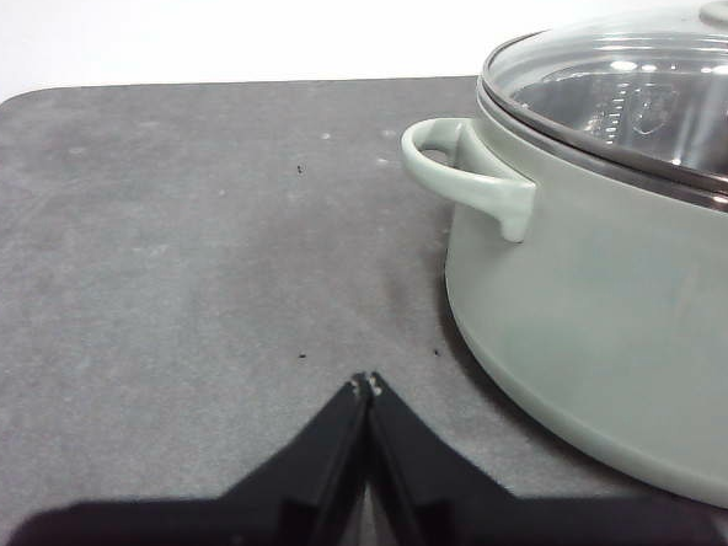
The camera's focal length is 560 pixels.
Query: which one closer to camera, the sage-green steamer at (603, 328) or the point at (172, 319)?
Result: the sage-green steamer at (603, 328)
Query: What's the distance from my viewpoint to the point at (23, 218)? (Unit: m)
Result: 0.431 m
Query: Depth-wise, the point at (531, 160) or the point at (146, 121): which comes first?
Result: the point at (531, 160)
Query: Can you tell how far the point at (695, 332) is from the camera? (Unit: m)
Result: 0.179 m
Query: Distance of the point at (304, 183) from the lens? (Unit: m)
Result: 0.480 m
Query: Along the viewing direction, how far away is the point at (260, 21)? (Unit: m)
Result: 0.700 m
